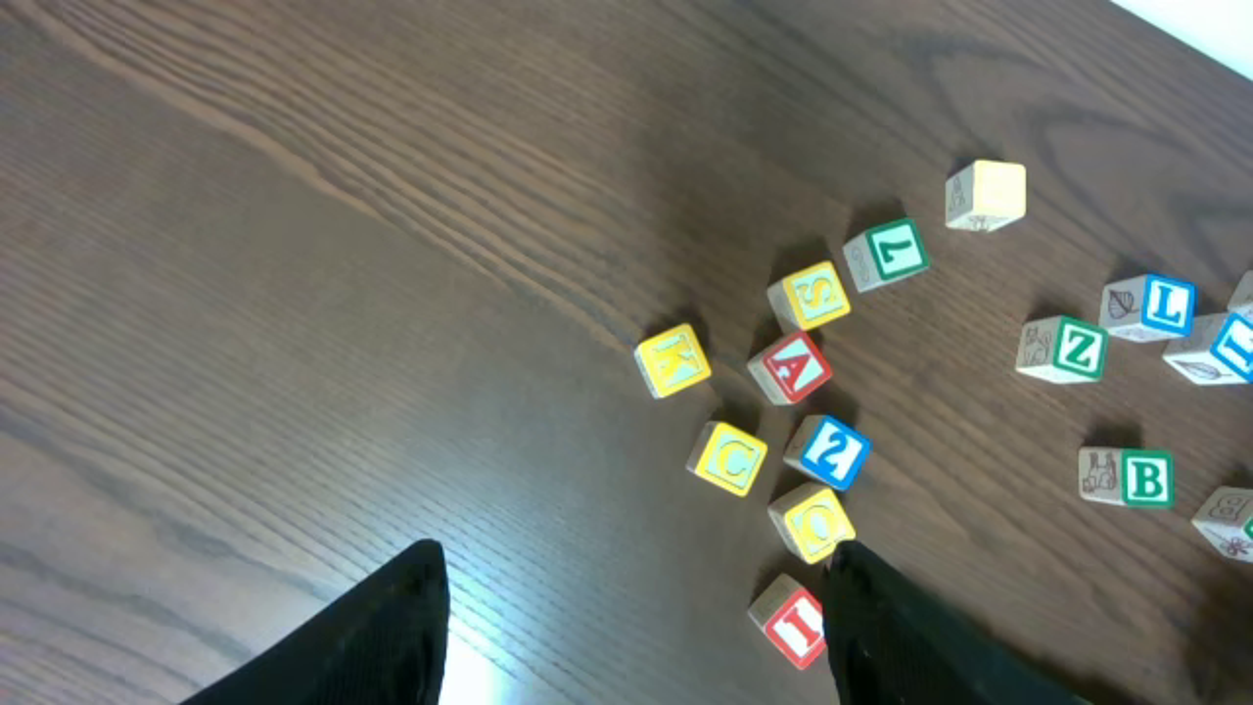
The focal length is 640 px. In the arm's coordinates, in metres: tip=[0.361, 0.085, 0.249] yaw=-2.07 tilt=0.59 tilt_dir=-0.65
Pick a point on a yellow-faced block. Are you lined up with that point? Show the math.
Yellow-faced block: at (672, 361)
Going straight down, the gripper lands at: (582, 472)
Error right in the picture ≈ 0.044 m
Error up in the picture ≈ 0.058 m
Picture right, in the arm's axes = (cos(yaw), sin(yaw)) = (cos(-2.07), sin(-2.07)) = (-0.479, -0.878)
Picture up, in the arm's axes = (-sin(yaw), cos(yaw)) = (0.878, -0.479)
Move = error right * picture right + error up * picture up = 0.044 * (-0.479, -0.878) + 0.058 * (0.878, -0.479) = (0.030, -0.066) m
New position = tip + move = (0.361, 0.085) + (0.030, -0.066) = (0.391, 0.019) m
Distance to move = sqrt(0.030^2 + (-0.066)^2) = 0.072 m
Lined up (within 0.02 m)? 0.072 >= 0.02, so no
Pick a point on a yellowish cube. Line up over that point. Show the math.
Yellowish cube: at (729, 453)
Going straight down, the gripper lands at: (582, 472)
Error right in the picture ≈ 0.074 m
Error up in the picture ≈ 0.012 m
Picture right, in the arm's axes = (cos(yaw), sin(yaw)) = (cos(-2.07), sin(-2.07)) = (-0.479, -0.878)
Picture up, in the arm's axes = (-sin(yaw), cos(yaw)) = (0.878, -0.479)
Move = error right * picture right + error up * picture up = 0.074 * (-0.479, -0.878) + 0.012 * (0.878, -0.479) = (-0.025, -0.071) m
New position = tip + move = (0.361, 0.085) + (-0.025, -0.071) = (0.336, 0.014) m
Distance to move = sqrt((-0.025)^2 + (-0.071)^2) = 0.075 m
Lined up already (within 0.02 m)? 0.075 >= 0.02, so no
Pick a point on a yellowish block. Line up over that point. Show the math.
Yellowish block: at (985, 188)
Going straight down, the gripper lands at: (582, 472)
Error right in the picture ≈ 0.219 m
Error up in the picture ≈ 0.157 m
Picture right, in the arm's axes = (cos(yaw), sin(yaw)) = (cos(-2.07), sin(-2.07)) = (-0.479, -0.878)
Picture up, in the arm's axes = (-sin(yaw), cos(yaw)) = (0.878, -0.479)
Move = error right * picture right + error up * picture up = 0.219 * (-0.479, -0.878) + 0.157 * (0.878, -0.479) = (0.033, -0.267) m
New position = tip + move = (0.361, 0.085) + (0.033, -0.267) = (0.394, -0.182) m
Distance to move = sqrt(0.033^2 + (-0.267)^2) = 0.269 m
Lined up already (within 0.02 m)? 0.269 >= 0.02, so no
